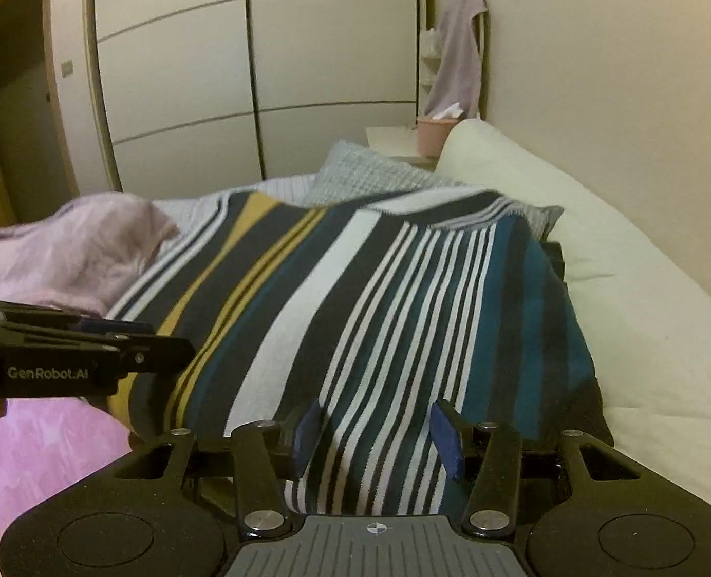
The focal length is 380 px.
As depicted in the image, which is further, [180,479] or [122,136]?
[122,136]

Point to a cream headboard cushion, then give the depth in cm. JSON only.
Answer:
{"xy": [659, 295], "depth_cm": 31.2}

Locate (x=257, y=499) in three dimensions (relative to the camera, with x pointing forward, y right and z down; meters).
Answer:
(0.061, -0.019, 0.038)

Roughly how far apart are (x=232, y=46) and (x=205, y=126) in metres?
0.44

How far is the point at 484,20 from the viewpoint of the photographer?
0.86 metres

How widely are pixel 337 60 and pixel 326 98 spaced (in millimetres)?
211

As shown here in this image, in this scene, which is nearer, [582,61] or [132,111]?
[582,61]

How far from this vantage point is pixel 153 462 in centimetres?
7.5

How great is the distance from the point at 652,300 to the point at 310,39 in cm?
189.6

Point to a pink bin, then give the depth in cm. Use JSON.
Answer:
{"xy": [434, 135], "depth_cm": 114.9}

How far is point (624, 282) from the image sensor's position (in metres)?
0.35

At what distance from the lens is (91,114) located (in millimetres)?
1562

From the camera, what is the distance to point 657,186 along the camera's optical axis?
399 mm

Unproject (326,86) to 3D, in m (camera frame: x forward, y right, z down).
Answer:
(1.767, -0.160, -1.034)

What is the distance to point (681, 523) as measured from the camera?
39mm

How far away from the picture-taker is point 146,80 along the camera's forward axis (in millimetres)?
1564

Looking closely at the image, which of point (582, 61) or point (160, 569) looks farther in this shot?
point (582, 61)

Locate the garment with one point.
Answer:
[387,311]

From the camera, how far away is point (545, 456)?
78mm

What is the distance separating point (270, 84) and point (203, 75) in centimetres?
36.3
